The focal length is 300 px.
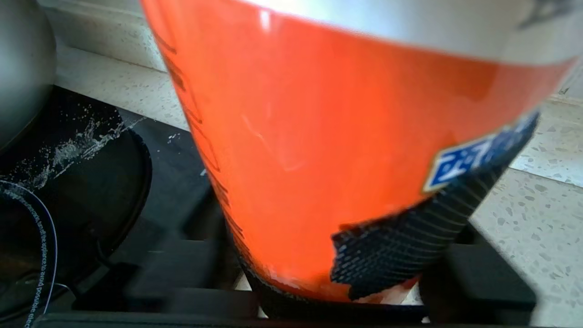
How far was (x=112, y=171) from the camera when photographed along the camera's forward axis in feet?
0.585

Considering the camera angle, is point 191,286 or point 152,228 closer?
point 191,286

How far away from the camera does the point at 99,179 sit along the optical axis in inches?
6.89

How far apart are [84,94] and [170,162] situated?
10.9 centimetres

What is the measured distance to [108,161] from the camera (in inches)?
7.19

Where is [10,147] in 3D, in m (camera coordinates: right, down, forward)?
(-0.184, -0.013, 0.190)

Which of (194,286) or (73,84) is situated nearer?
(194,286)

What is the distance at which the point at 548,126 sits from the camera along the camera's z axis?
0.164m

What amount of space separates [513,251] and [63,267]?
0.218 m

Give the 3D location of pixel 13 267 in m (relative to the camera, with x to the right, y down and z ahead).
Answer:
(-0.139, 0.049, 0.146)

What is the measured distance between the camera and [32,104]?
193 millimetres

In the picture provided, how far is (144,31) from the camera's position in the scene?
225mm

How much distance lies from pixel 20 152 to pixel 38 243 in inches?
2.95

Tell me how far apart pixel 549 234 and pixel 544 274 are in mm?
21

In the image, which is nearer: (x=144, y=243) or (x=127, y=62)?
(x=144, y=243)

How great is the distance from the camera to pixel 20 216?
162 millimetres

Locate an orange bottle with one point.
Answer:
[319, 151]

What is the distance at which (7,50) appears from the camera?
0.176 meters
